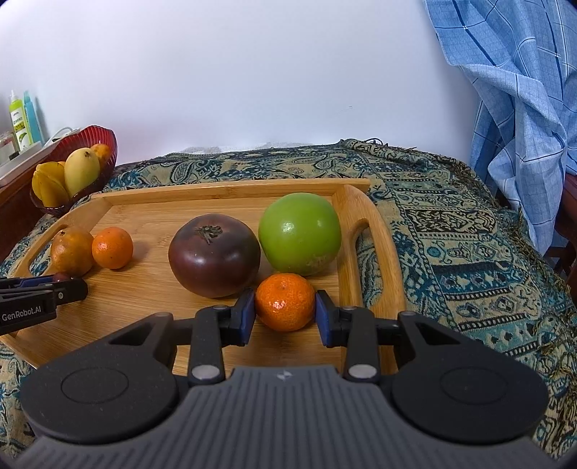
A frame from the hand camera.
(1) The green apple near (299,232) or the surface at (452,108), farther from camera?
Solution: surface at (452,108)
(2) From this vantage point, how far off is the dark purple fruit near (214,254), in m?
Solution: 0.167
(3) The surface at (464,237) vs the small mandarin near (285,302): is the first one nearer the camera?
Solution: no
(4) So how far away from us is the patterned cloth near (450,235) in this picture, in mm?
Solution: 233
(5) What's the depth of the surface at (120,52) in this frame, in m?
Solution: 0.438
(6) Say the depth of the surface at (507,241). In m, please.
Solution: 0.223
